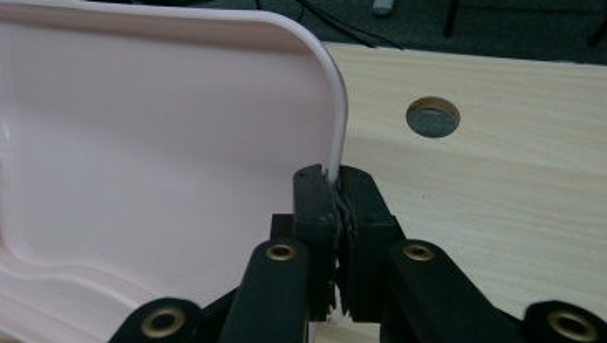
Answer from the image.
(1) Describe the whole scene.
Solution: A black gripper is closed on the rim of a pale, shallow container with rounded corners. The container is on a light wood-grain tabletop that has a round hole in it. Beyond the table's edge is a dark floor with some black cables.
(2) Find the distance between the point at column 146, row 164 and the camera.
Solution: 185 millimetres
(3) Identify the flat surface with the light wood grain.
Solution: A tabletop.
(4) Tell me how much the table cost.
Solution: I can't tell the table's price from this photo.
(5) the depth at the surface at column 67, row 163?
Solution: 200 millimetres
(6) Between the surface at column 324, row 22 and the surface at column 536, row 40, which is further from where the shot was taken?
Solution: the surface at column 324, row 22
